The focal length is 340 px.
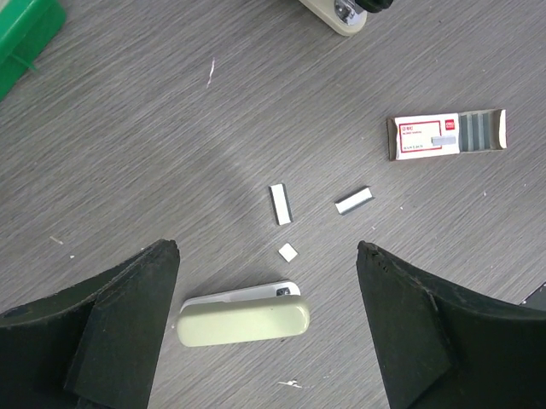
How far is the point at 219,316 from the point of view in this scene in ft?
0.837

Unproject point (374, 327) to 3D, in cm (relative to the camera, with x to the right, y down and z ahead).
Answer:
(3.8, 4.5, 12.4)

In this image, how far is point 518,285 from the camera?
14.12 inches

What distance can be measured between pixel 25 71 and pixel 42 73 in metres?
0.012

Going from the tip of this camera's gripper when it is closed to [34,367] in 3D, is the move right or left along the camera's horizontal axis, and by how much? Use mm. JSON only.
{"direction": "left", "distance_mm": 39}

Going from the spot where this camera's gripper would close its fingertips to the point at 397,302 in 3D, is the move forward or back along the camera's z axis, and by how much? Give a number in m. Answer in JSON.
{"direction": "back", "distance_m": 0.049}

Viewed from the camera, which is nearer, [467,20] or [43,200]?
[43,200]

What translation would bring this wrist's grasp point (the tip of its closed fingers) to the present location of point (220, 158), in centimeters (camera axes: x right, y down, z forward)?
(-4.2, -6.0, 13.8)

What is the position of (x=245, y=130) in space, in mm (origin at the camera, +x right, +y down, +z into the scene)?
(-25, -65, 289)

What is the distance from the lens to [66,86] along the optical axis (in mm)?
260

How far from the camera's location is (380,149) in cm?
31.4

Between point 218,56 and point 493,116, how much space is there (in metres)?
0.273

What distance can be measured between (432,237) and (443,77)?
0.511 ft

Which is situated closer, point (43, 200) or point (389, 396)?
point (389, 396)

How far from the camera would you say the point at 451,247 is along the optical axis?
33.8cm

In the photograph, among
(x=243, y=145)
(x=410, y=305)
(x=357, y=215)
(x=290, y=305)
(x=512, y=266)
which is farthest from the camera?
(x=512, y=266)

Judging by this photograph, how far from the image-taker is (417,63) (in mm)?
314

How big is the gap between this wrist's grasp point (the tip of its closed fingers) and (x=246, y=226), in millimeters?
148

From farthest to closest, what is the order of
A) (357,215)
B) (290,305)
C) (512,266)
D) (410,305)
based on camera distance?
(512,266)
(357,215)
(290,305)
(410,305)

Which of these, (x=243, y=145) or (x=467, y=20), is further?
(x=467, y=20)

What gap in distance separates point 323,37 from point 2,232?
31.0 cm

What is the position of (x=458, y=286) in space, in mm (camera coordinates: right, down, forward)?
(51, 22, 91)

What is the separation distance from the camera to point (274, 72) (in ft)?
0.951

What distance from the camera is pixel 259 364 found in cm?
30.9

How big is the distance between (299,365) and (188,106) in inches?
10.12

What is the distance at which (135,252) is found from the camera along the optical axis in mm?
280

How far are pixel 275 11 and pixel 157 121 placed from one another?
0.455 feet
